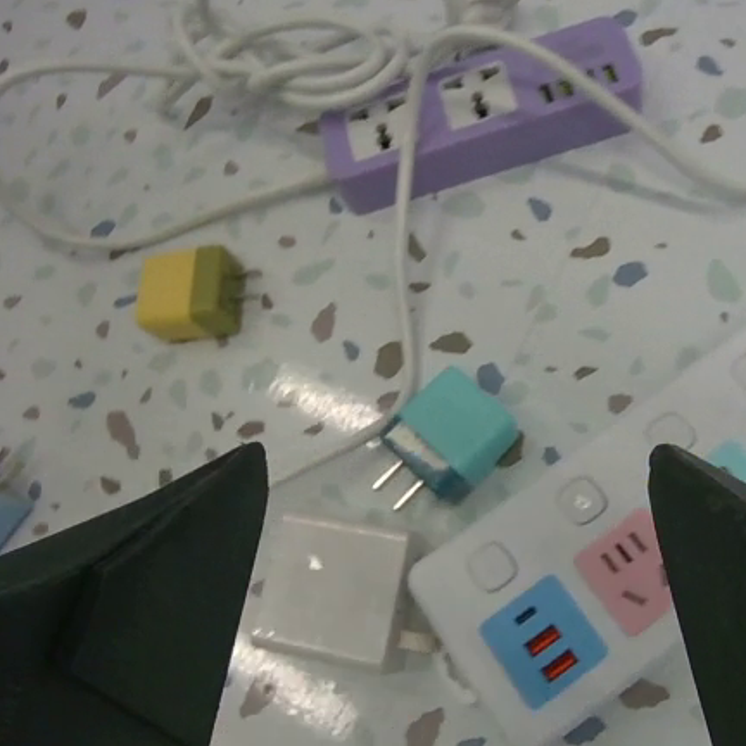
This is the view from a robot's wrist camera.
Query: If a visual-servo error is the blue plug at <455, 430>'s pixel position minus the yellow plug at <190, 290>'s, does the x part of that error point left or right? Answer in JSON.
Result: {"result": "right"}
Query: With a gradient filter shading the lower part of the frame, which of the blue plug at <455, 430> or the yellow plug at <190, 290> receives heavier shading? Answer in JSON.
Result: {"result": "the blue plug"}
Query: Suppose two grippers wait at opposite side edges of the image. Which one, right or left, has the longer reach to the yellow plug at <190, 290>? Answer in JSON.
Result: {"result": "right"}
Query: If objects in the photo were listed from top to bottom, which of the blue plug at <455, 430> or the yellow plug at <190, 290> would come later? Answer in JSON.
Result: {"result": "the blue plug"}
